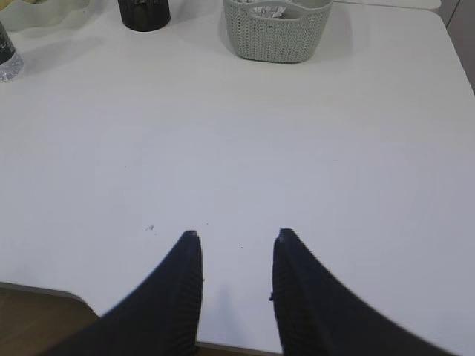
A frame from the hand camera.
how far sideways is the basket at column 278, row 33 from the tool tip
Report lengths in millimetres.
Roughly 67 millimetres right for the basket at column 278, row 33.
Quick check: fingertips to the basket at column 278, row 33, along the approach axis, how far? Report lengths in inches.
About 17 inches, forward only.
